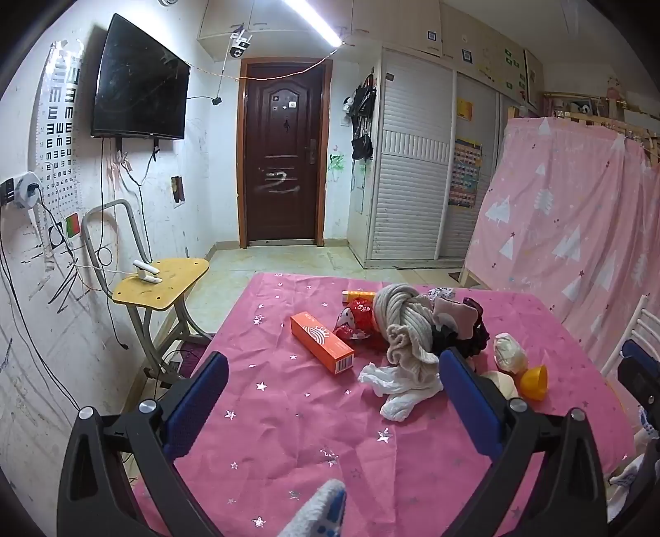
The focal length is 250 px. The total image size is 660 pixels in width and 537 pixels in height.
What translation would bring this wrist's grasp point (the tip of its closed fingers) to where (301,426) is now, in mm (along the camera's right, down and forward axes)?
(-25, 89, 60)

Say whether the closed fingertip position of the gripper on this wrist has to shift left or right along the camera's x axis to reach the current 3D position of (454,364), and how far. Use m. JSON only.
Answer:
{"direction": "right", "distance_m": 0.055}

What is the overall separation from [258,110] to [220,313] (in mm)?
1969

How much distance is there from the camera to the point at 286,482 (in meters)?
0.14

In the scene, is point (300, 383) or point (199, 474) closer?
point (199, 474)

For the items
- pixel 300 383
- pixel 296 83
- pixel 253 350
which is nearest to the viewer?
pixel 300 383

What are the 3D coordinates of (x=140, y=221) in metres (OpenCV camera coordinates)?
(-0.981, -0.308, 1.002)

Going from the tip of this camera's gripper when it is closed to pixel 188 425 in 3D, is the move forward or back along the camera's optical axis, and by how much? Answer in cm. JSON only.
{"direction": "back", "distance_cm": 6.3}

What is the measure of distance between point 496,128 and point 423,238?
4.909 feet

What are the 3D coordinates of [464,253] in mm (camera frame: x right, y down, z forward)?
(1438, -310, 2456)

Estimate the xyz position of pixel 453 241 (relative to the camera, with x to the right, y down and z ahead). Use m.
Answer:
(1.255, -0.412, 2.360)

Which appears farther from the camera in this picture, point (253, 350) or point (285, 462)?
point (253, 350)

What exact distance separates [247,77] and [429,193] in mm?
2117

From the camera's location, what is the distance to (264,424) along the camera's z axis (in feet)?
0.62

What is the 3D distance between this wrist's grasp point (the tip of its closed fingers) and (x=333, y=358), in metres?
0.12

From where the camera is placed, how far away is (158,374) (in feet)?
2.74

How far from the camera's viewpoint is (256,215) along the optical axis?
8.300 feet

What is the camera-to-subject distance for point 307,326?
285mm

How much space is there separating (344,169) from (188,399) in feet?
8.62

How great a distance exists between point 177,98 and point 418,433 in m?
1.81

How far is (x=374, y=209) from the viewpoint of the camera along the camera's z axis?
2.04 meters

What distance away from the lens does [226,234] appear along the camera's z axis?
2.51 meters

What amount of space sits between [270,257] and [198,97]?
169.0 cm

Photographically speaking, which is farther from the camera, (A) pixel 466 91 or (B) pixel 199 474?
(A) pixel 466 91

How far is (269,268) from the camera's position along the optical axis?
2.20 meters

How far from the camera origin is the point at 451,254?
2.43 m

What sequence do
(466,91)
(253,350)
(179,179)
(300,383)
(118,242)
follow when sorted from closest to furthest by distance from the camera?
(300,383) < (253,350) < (118,242) < (179,179) < (466,91)
